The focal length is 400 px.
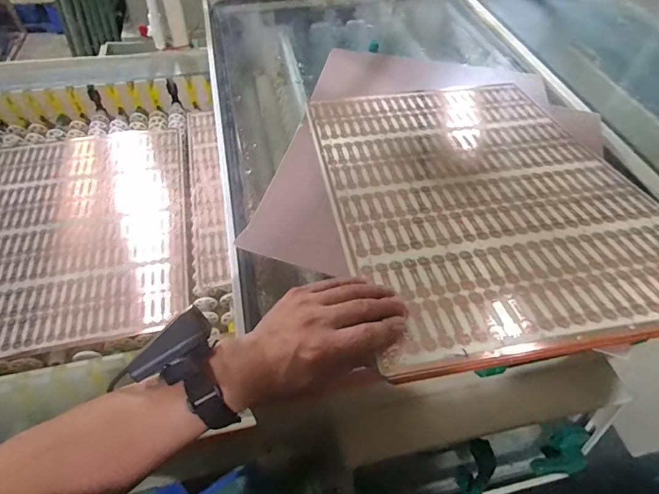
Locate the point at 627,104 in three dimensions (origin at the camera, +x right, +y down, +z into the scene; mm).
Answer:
(572, -273, 768)

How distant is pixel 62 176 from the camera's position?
81.9 centimetres

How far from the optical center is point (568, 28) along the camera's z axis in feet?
3.21

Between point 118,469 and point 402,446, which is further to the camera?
point 402,446

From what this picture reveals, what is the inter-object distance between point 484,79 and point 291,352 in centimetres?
67.0

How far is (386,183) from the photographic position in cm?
53.2

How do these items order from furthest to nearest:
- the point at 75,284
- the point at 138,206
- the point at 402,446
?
the point at 138,206
the point at 75,284
the point at 402,446

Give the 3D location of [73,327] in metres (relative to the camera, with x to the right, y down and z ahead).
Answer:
(-0.397, 0.125, 0.613)

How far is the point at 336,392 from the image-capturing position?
56.1 cm

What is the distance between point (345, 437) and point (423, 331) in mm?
255

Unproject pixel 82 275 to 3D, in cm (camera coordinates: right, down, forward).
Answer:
(-41.9, 4.8, 67.2)

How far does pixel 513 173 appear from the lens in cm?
54.6

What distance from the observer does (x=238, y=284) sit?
47.8cm

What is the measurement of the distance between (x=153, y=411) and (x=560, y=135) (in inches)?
25.77

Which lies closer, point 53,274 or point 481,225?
point 481,225

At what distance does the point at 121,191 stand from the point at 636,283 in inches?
33.31

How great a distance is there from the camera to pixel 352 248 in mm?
446

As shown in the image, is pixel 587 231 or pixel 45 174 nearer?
pixel 587 231

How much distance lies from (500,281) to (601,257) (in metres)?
0.12

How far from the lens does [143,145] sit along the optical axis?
2.981ft

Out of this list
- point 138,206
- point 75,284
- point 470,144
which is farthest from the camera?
point 138,206

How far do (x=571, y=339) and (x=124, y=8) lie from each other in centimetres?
261.6

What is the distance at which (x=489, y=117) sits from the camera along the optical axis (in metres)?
0.66
